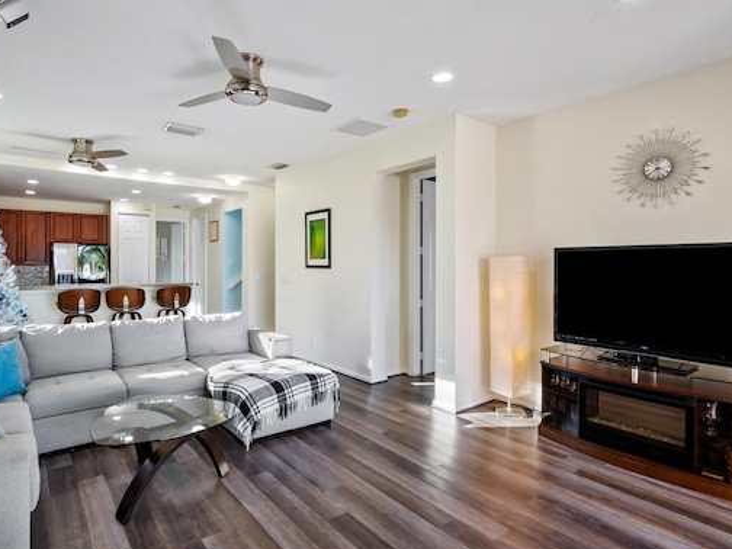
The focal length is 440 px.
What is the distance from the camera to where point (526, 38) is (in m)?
2.64

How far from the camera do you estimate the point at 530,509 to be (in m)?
2.46

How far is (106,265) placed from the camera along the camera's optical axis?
8041mm

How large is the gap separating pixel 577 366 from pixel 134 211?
7.97m

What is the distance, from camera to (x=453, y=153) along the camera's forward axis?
3.97m

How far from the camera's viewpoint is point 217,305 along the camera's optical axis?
8.53 m

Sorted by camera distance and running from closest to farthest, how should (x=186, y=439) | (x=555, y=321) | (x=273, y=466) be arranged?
(x=186, y=439)
(x=273, y=466)
(x=555, y=321)

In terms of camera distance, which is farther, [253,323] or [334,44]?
[253,323]

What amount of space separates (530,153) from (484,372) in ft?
6.75

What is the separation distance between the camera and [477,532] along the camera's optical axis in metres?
2.22

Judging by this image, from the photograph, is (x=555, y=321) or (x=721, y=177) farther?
(x=555, y=321)

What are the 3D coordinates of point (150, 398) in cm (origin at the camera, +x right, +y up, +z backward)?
(-147, -84, -286)

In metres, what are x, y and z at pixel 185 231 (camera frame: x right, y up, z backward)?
(-4.09, 0.97, -9.57)

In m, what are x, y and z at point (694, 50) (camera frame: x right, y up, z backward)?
(1.99, 1.37, -2.86)

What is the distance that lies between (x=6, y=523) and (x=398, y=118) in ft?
12.4

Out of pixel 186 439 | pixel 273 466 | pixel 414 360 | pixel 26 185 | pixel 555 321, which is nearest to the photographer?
pixel 186 439

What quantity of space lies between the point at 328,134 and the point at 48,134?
284 cm

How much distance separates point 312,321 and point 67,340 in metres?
2.84

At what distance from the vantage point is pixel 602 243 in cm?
362

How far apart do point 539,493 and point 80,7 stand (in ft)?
11.9

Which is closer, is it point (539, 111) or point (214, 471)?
point (214, 471)

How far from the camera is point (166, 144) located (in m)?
4.72

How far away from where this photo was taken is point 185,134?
14.2ft
